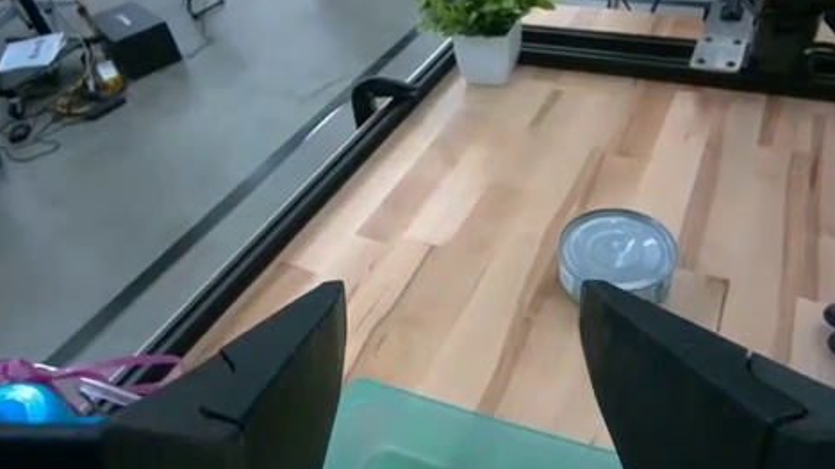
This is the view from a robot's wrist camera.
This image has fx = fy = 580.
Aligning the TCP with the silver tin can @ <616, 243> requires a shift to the right.
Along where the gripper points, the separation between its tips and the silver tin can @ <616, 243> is 302 mm.
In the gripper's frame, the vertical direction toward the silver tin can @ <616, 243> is down.
